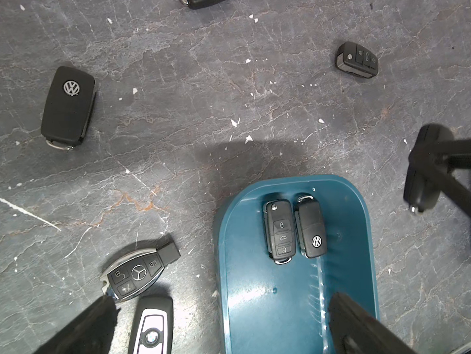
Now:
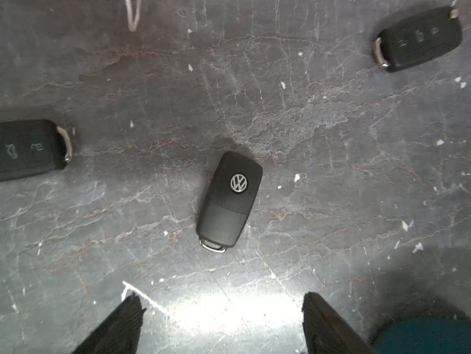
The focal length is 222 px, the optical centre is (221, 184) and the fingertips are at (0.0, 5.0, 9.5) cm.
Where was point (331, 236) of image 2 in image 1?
[173, 135]
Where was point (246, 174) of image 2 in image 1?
[77, 81]
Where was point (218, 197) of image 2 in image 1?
[54, 100]
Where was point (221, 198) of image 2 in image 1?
[57, 101]
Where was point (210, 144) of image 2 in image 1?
[50, 67]
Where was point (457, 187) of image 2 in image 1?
[268, 92]
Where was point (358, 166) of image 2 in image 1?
[185, 80]
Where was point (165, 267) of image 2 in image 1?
[21, 172]
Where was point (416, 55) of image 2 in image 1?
out of view
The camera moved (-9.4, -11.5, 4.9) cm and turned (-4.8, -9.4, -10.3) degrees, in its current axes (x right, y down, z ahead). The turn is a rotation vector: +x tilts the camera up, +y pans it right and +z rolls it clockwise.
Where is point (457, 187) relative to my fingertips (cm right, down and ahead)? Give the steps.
Same point in image 1: (268, 92)
Lens distortion: small
With the camera's turn undone = (268, 92) rotated by (4.8, 9.4, 10.3) degrees = (330, 78)
Disparity in x = 330 − 457 = -127 px
Pixels from centre = 330 − 221 = 109 px
Depth = (focal length × move right − pixels from centre × move ahead) / disparity = (222 × (-9.4) − 109 × 4.9) / (-127) = (-2086.8 − 534.1) / (-127) = -2620.9 / (-127) = 20.6 cm
Right of the camera = (x − centre x) × depth / focal length = (457 − 221) × 20.6 / 222 = 21.9 cm
Down from the camera = (y − centre y) × depth / focal length = (187 − 184) × 20.6 / 222 = 0.3 cm
Offset = (right, down, depth) − fingertips = (21.9, 0.3, 20.6) − (0.0, 5.0, 9.5) = (21.9, -4.7, 11.1) cm
Would the fingertips close on that exact spot? no
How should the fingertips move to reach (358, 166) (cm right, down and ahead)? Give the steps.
Same point in image 1: (185, 80)
Lens distortion: small
With the camera's turn undone = (185, 80) rotated by (4.8, 9.4, 10.3) degrees = (242, 55)
Disparity in x = 242 − 358 = -116 px
Pixels from centre = 242 − 221 = 21 px
Depth = (focal length × move right − pixels from centre × move ahead) / disparity = (222 × (-9.4) − 21 × 4.9) / (-116) = (-2086.8 − 102.9) / (-116) = -2189.7 / (-116) = 18.9 cm
Right of the camera = (x − centre x) × depth / focal length = (358 − 221) × 18.9 / 222 = 11.7 cm
Down from the camera = (y − centre y) × depth / focal length = (166 − 184) × 18.9 / 222 = -1.5 cm
Offset = (right, down, depth) − fingertips = (11.7, -1.5, 18.9) − (0.0, 5.0, 9.5) = (11.7, -6.5, 9.4) cm
Would the fingertips close on that exact spot? no
